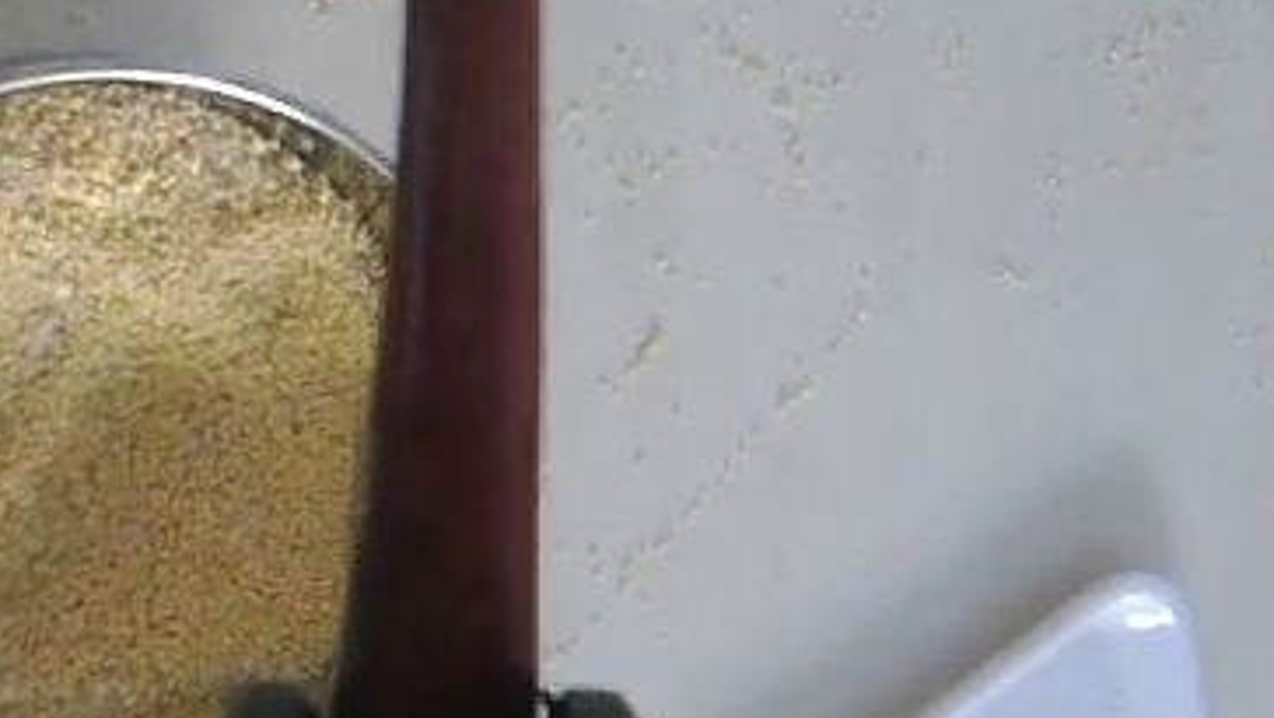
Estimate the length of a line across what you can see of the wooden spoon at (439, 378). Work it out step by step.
Physical size ≈ 1.0 cm
Endpoints: (380, 376), (541, 384)
Size in pixels = √((541 − 380)² + (384 − 376)²) = 161 px
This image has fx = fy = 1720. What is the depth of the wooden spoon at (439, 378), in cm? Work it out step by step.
Depth = focal length × physical size ÷ size in pixels = 1720 × 1.0 ÷ 161 = 10.7 cm
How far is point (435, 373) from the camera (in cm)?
10.7
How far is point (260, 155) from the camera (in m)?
0.265
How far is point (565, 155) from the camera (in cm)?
35.1
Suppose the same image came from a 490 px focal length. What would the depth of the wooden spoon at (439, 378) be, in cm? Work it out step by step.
Depth = focal length × physical size ÷ size in pixels = 490 × 1.0 ÷ 161 = 3.0 cm
